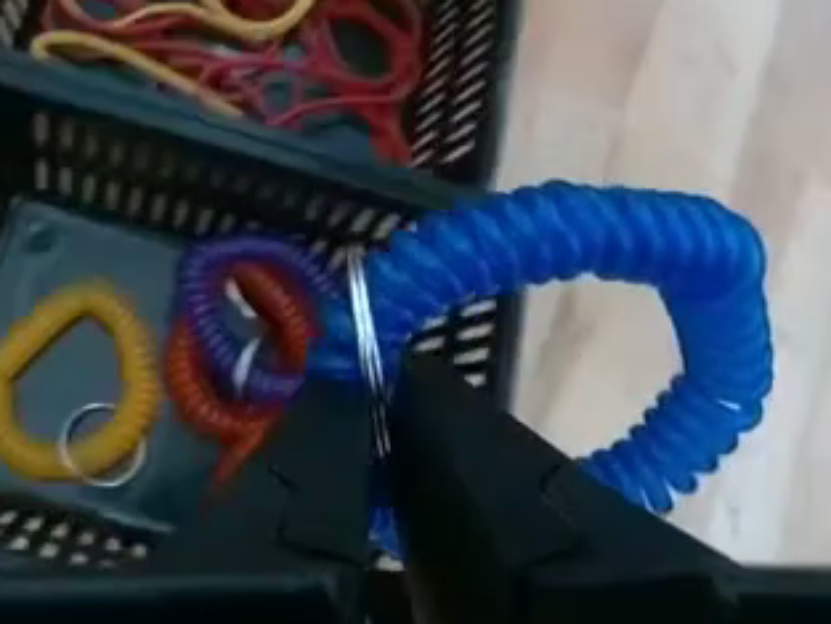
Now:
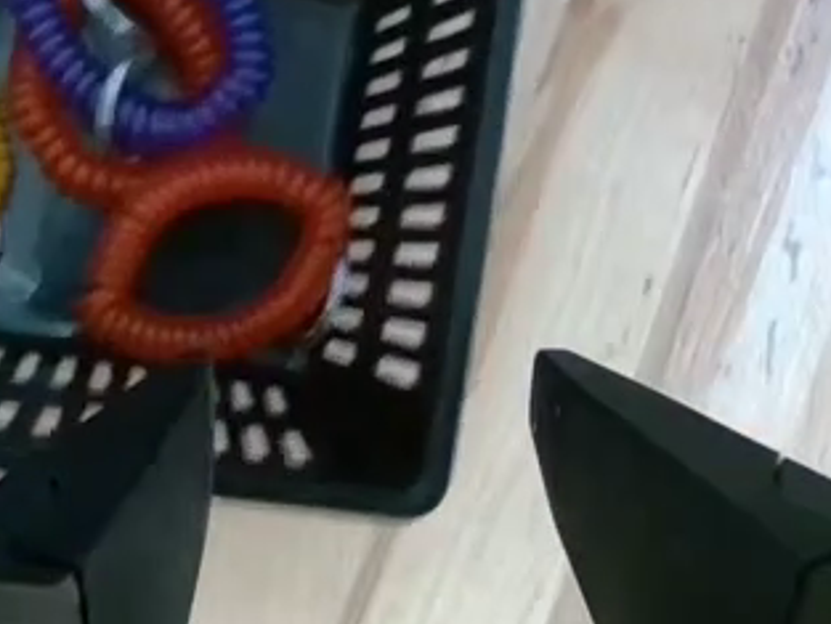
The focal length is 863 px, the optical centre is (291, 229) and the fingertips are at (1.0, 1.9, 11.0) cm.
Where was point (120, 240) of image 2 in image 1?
[234, 464]
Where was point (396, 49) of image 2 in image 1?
[436, 343]
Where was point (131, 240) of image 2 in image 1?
[238, 463]
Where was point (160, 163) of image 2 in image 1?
[268, 411]
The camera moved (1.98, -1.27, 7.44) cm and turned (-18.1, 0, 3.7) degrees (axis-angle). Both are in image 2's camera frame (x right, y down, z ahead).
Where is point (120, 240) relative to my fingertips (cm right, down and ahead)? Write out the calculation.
Same point in image 1: (234, 464)
Lens distortion: small
With the camera's turn undone = (234, 464) rotated by (18.1, 0, -3.7) degrees = (242, 189)
Disparity in x = 242 - 120 = 122 px
Pixels from centre = 242 - 291 = -49 px
Depth = (focal length * move right - pixels from centre * move ahead) / disparity = (863 * 1.98 - (-49) * 7.44) / 122 = (1708.74 - (-364.56)) / 122 = 2073.3 / 122 = 17.0 cm
Right of the camera = (x - centre x) * depth / focal length = (120 - 291) * 17.0 / 863 = -3.4 cm
Down from the camera = (y - centre y) * depth / focal length = (240 - 229) * 17.0 / 863 = 0.2 cm
From the fingertips = (right, down, depth) - fingertips = (-3.4, 0.2, 17.0) - (1.0, 1.9, 11.0) = (-4.4, -1.7, 6.0) cm
Between the fingers? no
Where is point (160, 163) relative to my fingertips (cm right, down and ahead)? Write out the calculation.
Same point in image 1: (268, 411)
Lens distortion: small
With the camera's turn undone = (268, 411) rotated by (18.1, 0, -3.7) degrees = (271, 137)
Disparity in x = 271 - 160 = 111 px
Pixels from centre = 271 - 291 = -20 px
Depth = (focal length * move right - pixels from centre * move ahead) / disparity = (863 * 1.98 - (-20) * 7.44) / 111 = (1708.74 - (-148.8)) / 111 = 1857.54 / 111 = 16.7 cm
Right of the camera = (x - centre x) * depth / focal length = (160 - 291) * 16.7 / 863 = -2.5 cm
Down from the camera = (y - centre y) * depth / focal length = (163 - 229) * 16.7 / 863 = -1.3 cm
From the fingertips = (right, down, depth) - fingertips = (-2.5, -1.3, 16.7) - (1.0, 1.9, 11.0) = (-3.5, -3.2, 5.7) cm
Between the fingers? no
